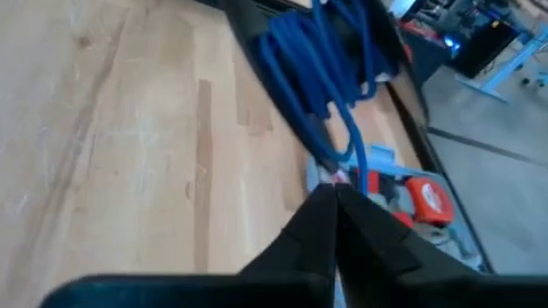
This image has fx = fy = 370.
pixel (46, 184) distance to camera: 28 cm
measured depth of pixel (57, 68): 35 cm
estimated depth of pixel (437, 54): 235 cm
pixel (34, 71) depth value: 34 cm
